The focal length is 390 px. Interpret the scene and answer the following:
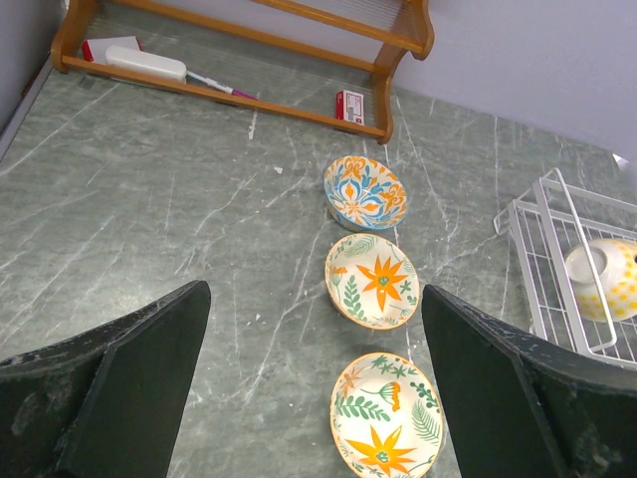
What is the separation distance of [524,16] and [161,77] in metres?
0.592

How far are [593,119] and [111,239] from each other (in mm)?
952

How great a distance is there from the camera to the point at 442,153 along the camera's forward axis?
0.698 meters

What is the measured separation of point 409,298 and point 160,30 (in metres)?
0.568

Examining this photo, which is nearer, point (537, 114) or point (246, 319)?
point (246, 319)

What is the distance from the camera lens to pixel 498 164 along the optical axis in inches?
28.91

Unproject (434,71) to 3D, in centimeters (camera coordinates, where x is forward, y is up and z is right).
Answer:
(73.6, 32.4, 22.2)

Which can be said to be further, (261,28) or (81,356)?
(261,28)

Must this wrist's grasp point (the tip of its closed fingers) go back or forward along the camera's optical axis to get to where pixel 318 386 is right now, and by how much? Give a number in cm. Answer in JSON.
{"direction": "forward", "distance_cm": 28.1}

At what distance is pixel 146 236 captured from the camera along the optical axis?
0.453 m

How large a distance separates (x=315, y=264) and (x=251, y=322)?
4.47 inches

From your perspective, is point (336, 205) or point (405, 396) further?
point (336, 205)

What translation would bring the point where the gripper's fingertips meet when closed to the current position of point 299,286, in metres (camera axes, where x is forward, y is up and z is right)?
(0.333, -0.036, -0.024)

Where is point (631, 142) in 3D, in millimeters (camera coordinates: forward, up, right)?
(885, 227, 722)

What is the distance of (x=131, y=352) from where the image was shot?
92mm

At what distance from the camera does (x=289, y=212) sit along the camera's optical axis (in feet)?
1.746

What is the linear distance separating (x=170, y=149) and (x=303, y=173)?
7.28 inches

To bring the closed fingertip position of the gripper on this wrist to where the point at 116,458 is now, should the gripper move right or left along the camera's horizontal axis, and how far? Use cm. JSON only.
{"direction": "left", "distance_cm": 4.6}

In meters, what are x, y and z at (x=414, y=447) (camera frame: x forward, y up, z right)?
(0.399, -0.212, 0.100)

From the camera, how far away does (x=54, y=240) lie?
41.9cm

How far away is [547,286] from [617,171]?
45.7 cm

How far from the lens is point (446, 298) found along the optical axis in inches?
4.81

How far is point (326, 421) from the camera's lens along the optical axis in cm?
41.5

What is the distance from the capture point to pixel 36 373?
0.064m

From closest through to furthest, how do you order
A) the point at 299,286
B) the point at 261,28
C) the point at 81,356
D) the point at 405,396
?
the point at 81,356 < the point at 405,396 < the point at 299,286 < the point at 261,28

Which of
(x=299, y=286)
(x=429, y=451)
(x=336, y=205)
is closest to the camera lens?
(x=429, y=451)

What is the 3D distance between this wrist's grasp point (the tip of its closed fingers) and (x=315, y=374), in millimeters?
314
